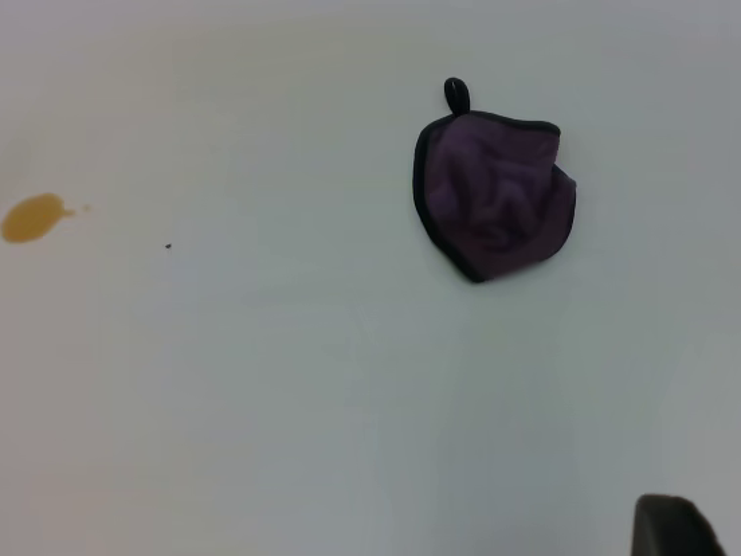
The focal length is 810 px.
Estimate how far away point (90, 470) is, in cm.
49.6
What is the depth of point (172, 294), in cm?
56.3
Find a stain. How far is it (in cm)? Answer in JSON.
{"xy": [34, 216], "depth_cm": 59.4}
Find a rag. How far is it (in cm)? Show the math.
Location: (496, 195)
Edges: (415, 156), (570, 230)
Span in the image = √((570 − 415)² + (230 − 156)²) = 172 px
Real span ≈ 13.4 cm
Distance = focal length × real span ÷ span in the image = 810 × 13.4 ÷ 172 = 63.1 cm
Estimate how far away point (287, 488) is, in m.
0.495
